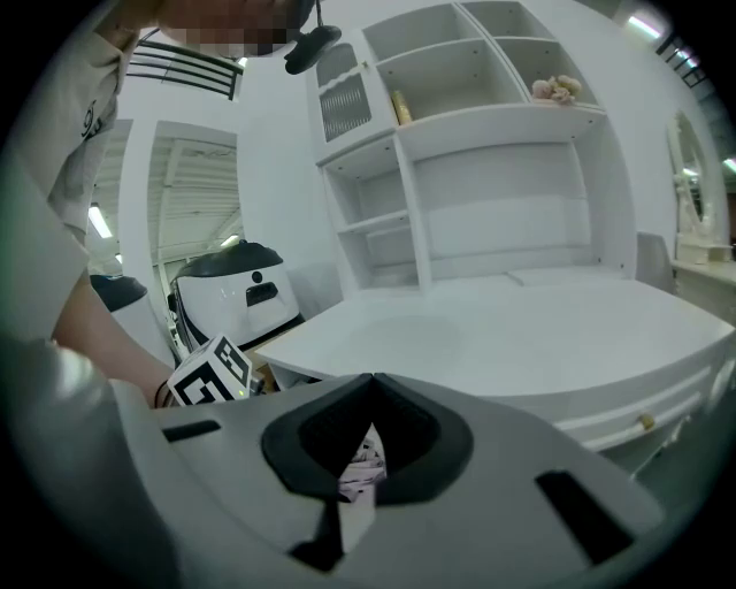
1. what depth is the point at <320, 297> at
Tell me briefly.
Looks like 104.3 cm.
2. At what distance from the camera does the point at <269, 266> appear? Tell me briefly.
The point at <269, 266> sits about 75.5 cm away.
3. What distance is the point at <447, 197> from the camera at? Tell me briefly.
I'd say 58.8 cm.
